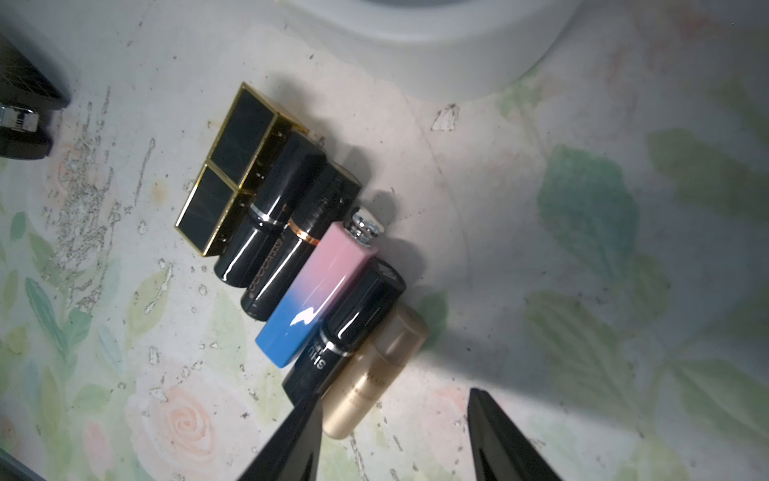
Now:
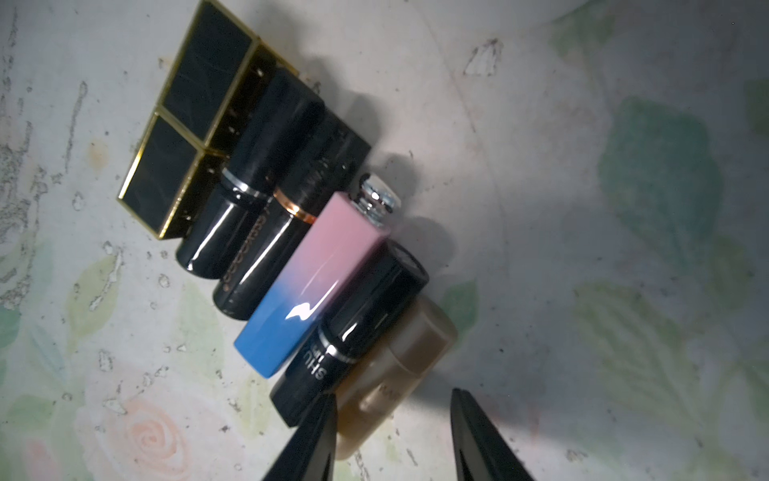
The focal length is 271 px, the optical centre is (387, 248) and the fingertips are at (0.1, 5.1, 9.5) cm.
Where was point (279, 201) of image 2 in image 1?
[292, 229]
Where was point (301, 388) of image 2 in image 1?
[307, 376]
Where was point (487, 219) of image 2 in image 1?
[453, 240]
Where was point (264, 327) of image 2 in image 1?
[278, 327]
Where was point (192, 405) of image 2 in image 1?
[220, 394]
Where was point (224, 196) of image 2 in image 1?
[251, 224]
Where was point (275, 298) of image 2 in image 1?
[287, 304]
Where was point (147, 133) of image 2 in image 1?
[198, 179]
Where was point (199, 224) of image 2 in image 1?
[232, 245]
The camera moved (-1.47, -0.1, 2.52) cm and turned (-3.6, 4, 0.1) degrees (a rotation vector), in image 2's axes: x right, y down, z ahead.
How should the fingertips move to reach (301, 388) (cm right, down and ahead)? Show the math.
Match in image 1: (307, 376)
Lens distortion: small
Without the rotation = (307, 376) rotated by (3.6, -4, -0.1) degrees = (289, 359)
Shift in y = 359 − 388 = -29 px
Pixels from centre = 359 − 248 = 111 px
Depth = (focal length × move down − pixels from centre × move ahead) / shift = (271 × (-0.1) − 111 × 2.52) / (-29) = (-27.1 − 279.72) / (-29) = -306.82 / (-29) = 10.6 cm
Right of the camera ≈ -3.4 cm
Down from the camera ≈ 5.1 cm
From the fingertips = (right, down, depth) − fingertips = (-3.4, 5.1, 10.6) − (0.1, 5.1, 9.5) = (-3.5, 0.0, 1.1) cm
If I closed now, would that point be between the fingertips? maybe
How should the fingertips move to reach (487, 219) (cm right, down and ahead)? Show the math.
Match in image 1: (453, 240)
Lens distortion: small
Without the rotation = (453, 240) rotated by (3.6, -4, -0.1) degrees = (433, 223)
Shift in x = 433 − 487 = -54 px
Pixels from centre = 433 − 387 = 46 px
Depth = (focal length × move right − pixels from centre × move ahead) / shift = (271 × (-1.47) − 46 × 2.52) / (-54) = (-398.37 − 115.92) / (-54) = -514.29 / (-54) = 9.5 cm
Right of the camera = (x − centre x) × depth / focal length = (487 − 387) × 9.5 / 271 = 3.5 cm
Down from the camera = (y − centre y) × depth / focal length = (219 − 248) × 9.5 / 271 = -1.0 cm
From the fingertips = (right, down, depth) − fingertips = (3.5, -1.0, 9.5) − (0.1, 5.1, 9.5) = (3.4, -6.1, 0.0) cm
If I closed now, would that point be between the fingertips? no
